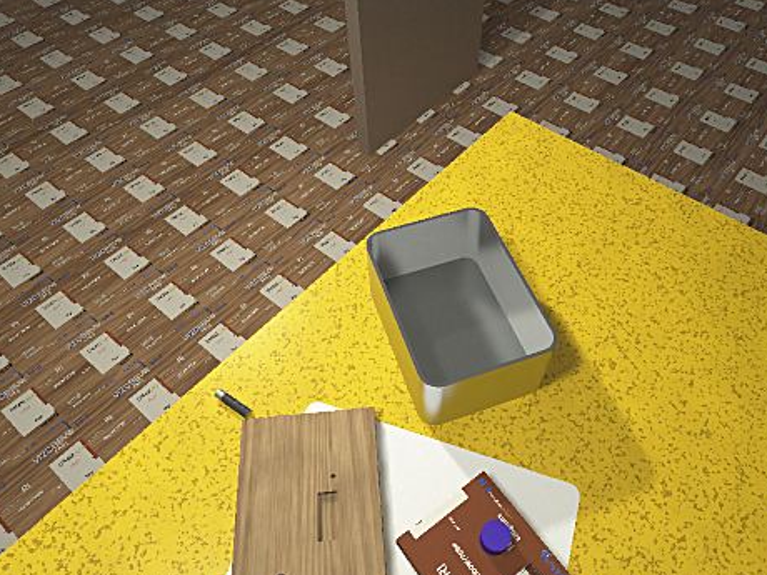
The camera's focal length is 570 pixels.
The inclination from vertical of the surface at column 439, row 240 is 0 deg.
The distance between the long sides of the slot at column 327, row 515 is 2 cm.
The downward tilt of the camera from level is 54 deg.
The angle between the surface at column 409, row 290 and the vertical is 90 deg.
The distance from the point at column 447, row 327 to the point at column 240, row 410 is 24 cm.
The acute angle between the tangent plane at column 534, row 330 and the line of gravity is 0 deg.
